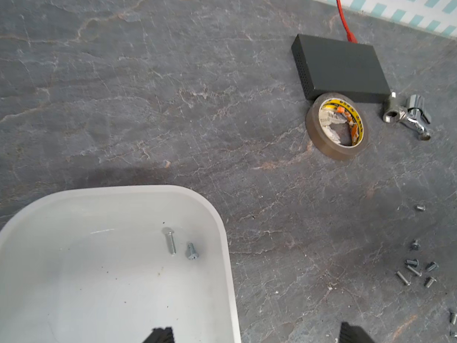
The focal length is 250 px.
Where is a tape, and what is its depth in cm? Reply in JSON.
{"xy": [333, 111], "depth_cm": 39.0}
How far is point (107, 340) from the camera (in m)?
0.221
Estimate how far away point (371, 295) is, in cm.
32.2
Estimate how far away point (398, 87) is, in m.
0.485
